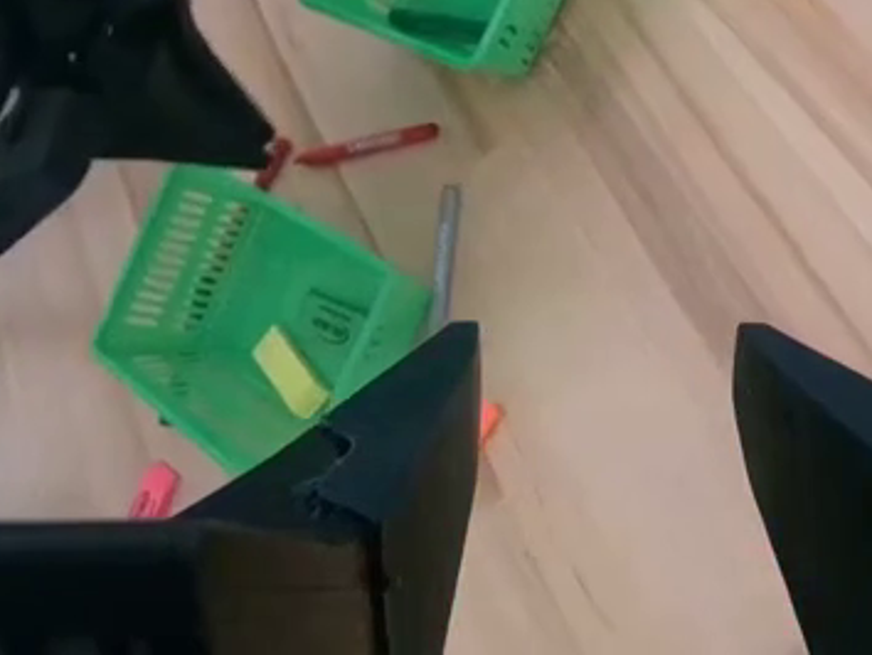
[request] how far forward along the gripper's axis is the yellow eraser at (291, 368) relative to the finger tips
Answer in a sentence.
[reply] For the fingertips to be even with the yellow eraser at (291, 368), the arm must advance 0.252 metres.
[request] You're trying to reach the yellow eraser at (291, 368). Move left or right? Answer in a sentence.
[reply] The lateral correction needed for the yellow eraser at (291, 368) is to the left.
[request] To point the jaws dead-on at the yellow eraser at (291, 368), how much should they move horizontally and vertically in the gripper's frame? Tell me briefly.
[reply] Move the gripper 0.134 metres left and 0.156 metres down.
